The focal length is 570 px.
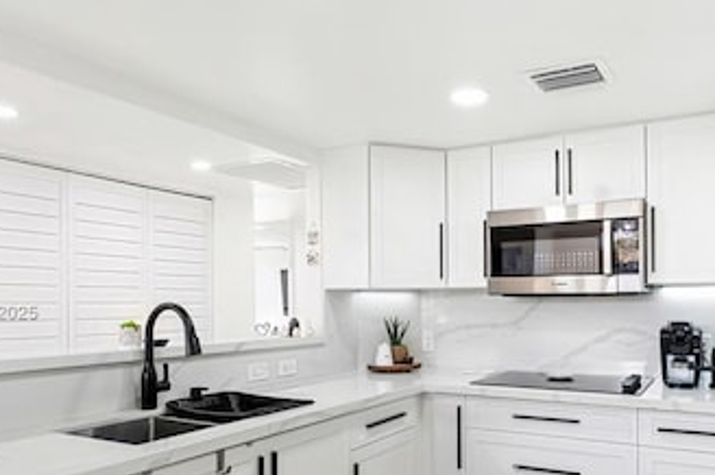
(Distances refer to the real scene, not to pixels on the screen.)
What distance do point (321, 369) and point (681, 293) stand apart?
1.99 m

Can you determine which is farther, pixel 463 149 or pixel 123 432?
pixel 463 149

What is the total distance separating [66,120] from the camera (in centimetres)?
296

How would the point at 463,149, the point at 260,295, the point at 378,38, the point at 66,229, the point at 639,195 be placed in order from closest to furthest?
1. the point at 378,38
2. the point at 639,195
3. the point at 463,149
4. the point at 66,229
5. the point at 260,295

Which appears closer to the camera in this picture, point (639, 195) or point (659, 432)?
point (659, 432)

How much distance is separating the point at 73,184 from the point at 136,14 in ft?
9.37

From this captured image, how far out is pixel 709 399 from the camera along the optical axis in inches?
85.2

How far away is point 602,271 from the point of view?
2628 millimetres

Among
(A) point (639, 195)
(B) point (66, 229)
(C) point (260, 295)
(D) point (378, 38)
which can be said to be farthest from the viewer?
(C) point (260, 295)

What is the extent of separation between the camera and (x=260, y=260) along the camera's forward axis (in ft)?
19.1

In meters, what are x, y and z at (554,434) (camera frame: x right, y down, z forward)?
(0.91, 0.91, 2.44)

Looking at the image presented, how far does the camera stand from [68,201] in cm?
446

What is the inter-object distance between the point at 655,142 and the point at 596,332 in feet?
3.42

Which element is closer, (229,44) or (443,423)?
(229,44)

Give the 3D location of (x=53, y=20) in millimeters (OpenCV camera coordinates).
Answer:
(-897, -640, 2062)

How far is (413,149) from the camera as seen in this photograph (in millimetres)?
3333

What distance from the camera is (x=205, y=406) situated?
95.7 inches

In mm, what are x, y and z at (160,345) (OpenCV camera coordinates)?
(-781, 461, 2494)

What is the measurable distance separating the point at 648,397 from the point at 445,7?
1.75 metres

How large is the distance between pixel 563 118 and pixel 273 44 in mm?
1396

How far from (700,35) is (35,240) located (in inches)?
160

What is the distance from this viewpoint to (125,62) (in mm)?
2341

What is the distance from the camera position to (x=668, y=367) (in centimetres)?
255
